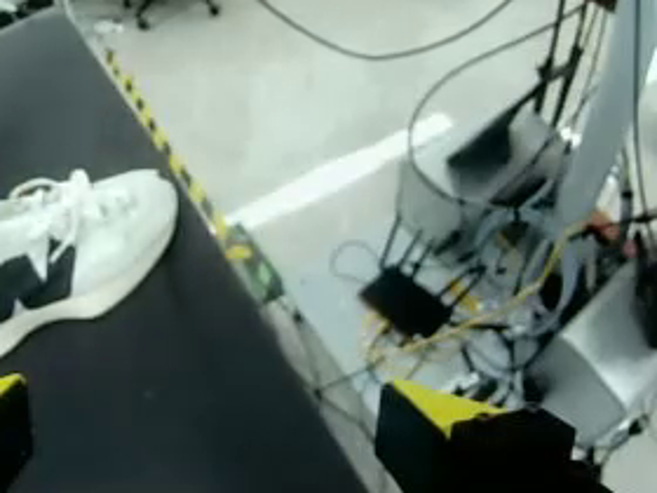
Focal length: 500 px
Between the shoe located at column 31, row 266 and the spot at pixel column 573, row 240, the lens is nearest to the shoe located at column 31, row 266.
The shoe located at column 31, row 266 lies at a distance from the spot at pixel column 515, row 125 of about 116.9 centimetres.
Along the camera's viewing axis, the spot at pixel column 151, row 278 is 43.4 centimetres out.
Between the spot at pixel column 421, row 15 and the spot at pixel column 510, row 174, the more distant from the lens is the spot at pixel column 421, row 15.
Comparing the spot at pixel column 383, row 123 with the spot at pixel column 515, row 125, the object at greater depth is the spot at pixel column 383, row 123.
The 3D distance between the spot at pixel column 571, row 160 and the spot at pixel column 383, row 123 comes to 98.5 centimetres.
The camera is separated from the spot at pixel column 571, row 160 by 89.7 centimetres.
